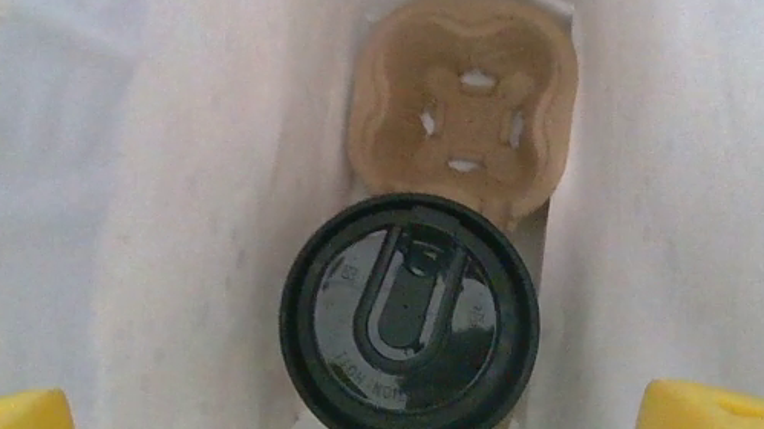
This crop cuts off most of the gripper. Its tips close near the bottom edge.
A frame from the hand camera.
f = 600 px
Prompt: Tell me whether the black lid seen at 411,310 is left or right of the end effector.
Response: Right

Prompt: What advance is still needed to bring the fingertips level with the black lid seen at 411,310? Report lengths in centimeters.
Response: 9.2 cm

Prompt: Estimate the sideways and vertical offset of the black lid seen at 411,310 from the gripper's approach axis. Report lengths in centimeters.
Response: Right 2.0 cm, down 4.9 cm

